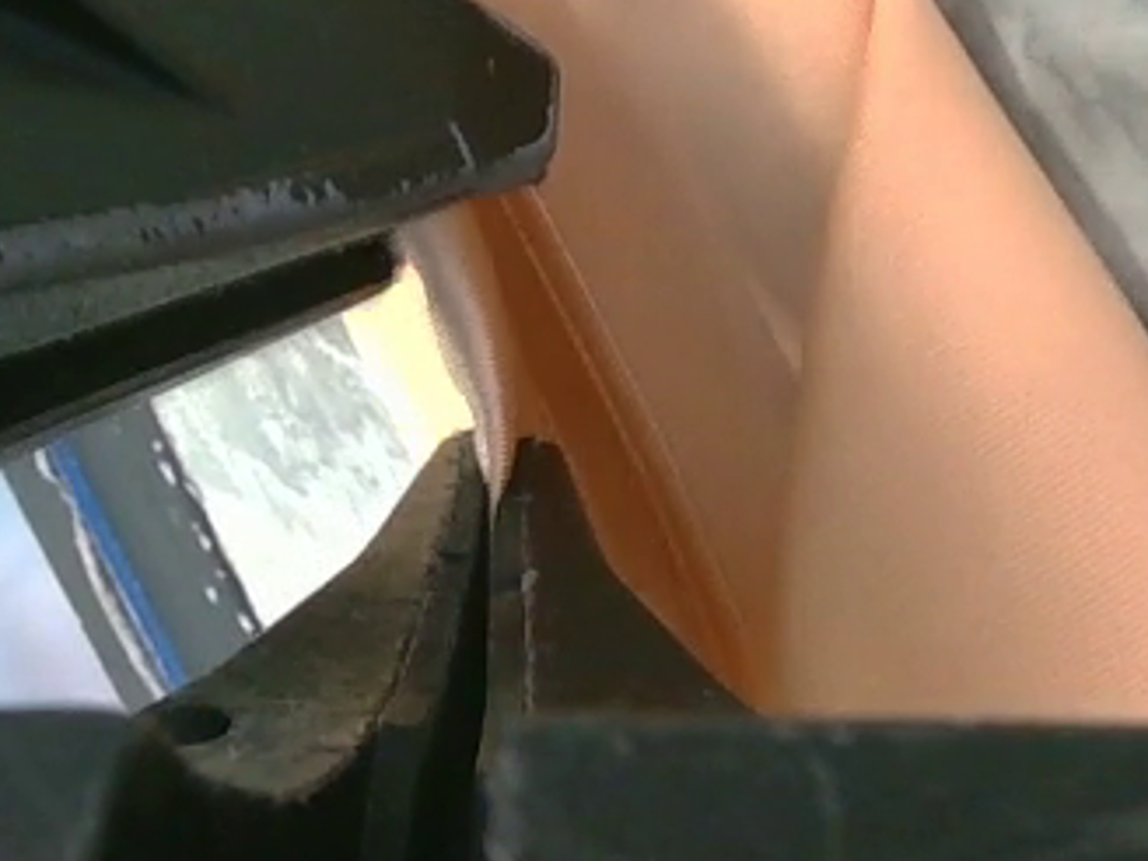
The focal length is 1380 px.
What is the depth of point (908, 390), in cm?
11.7
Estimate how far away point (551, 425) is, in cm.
14.2
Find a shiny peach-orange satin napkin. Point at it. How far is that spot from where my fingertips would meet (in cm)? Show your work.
Where the fingertips would meet: pixel (498, 475), depth ≈ 14.9 cm
Shiny peach-orange satin napkin: pixel (890, 453), depth ≈ 11.9 cm
Forward = object depth - fingertip depth = 11.9 - 14.9 = -3.0 cm
Right of the fingertips ≈ 3.5 cm
Down from the fingertips ≈ -0.6 cm
Distance = √(forward² + right² + down²) = √((-3.0)² + 3.5² + (-0.6)²) = 4.6 cm
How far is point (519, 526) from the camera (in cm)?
11.5
